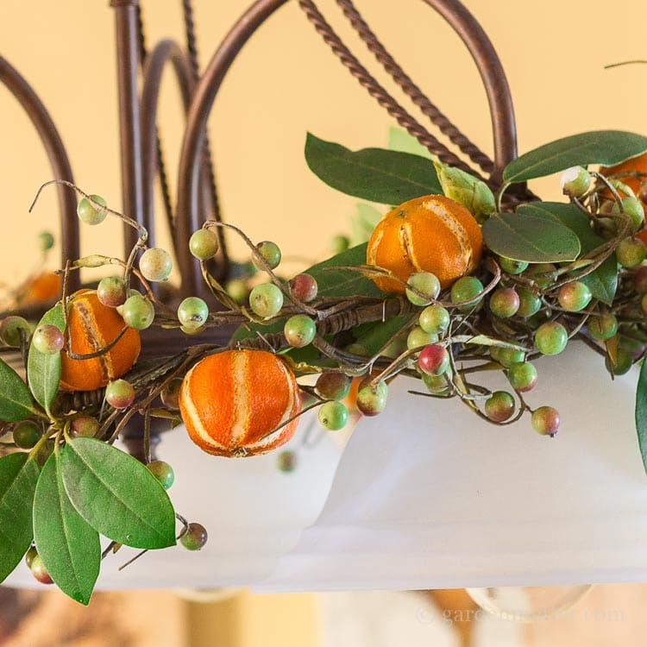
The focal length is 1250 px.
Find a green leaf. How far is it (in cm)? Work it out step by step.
Position in the image: (65, 536)
Edges: (47, 460), (84, 603)
Size in pixels = √((84 − 47)² + (603 − 460)²) = 148 px
Actual size ≈ 6.6 cm
Depth = focal length × actual size / size in pixels = 1250 × 6.6 / 148 = 55.7 cm
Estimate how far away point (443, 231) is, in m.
0.57
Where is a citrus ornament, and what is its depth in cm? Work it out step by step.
Position in the image: (240, 403)
Edges: (179, 408), (300, 398)
Size in pixels = √((300 − 179)² + (408 − 398)²) = 121 px
Actual size ≈ 5.4 cm
Depth = focal length × actual size / size in pixels = 1250 × 5.4 / 121 = 55.8 cm
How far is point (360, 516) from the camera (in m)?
0.64
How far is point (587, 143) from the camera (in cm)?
62.7
